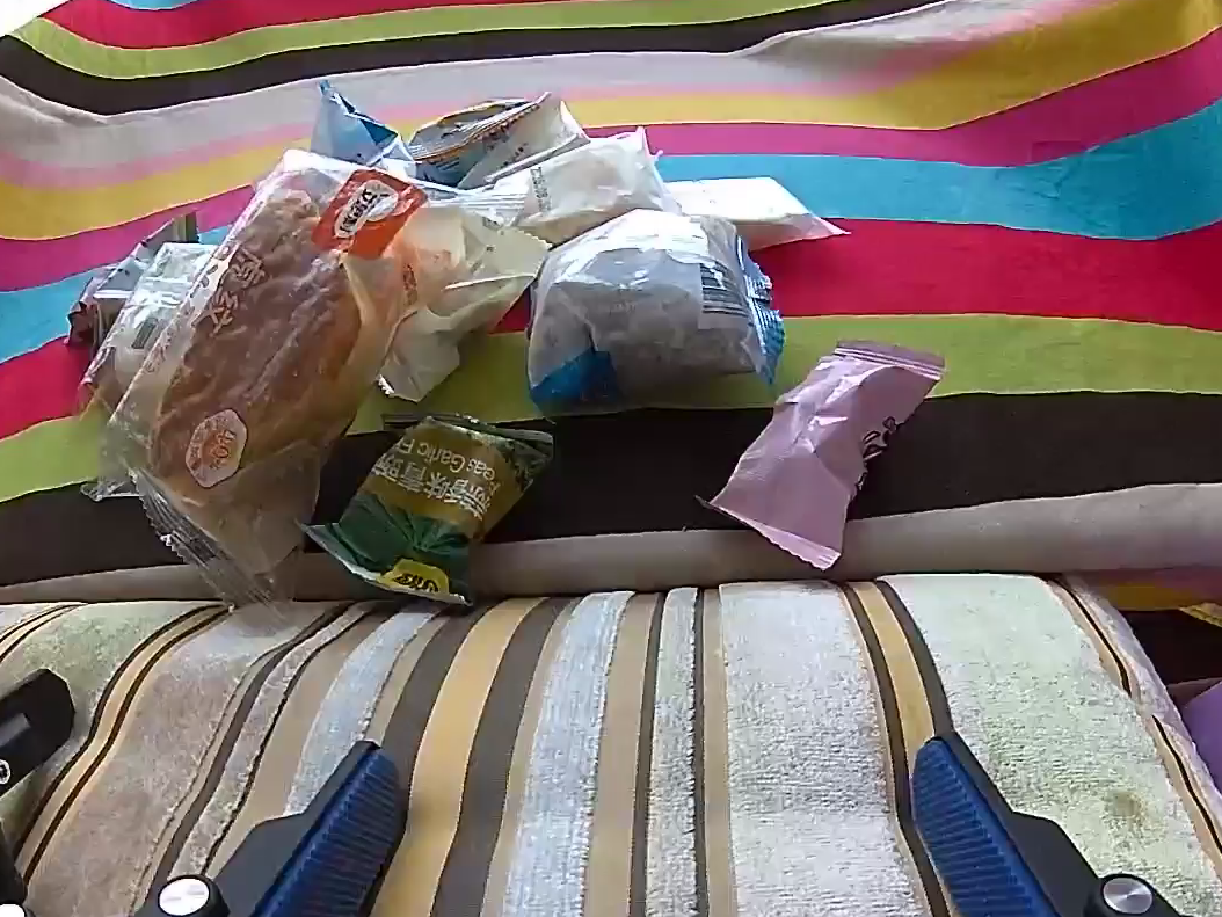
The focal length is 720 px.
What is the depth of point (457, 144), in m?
0.26
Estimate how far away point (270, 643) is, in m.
0.15
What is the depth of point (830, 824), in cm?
10.8
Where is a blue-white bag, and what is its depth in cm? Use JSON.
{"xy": [641, 312], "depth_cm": 18.8}
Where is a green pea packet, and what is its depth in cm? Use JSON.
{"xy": [434, 510], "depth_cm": 17.5}
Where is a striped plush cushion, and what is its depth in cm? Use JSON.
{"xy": [606, 777], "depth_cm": 11.5}
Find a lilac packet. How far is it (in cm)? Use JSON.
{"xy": [823, 444], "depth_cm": 17.7}
